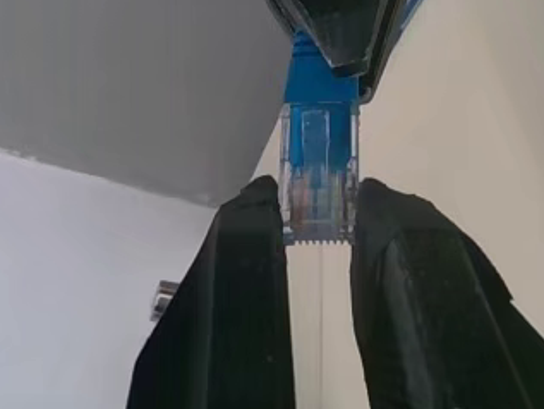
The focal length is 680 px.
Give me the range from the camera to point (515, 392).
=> Its depth is about 6.3 cm.
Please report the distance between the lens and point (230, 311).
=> That's 6.9 cm.
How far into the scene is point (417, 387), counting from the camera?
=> Approximately 6.7 cm.
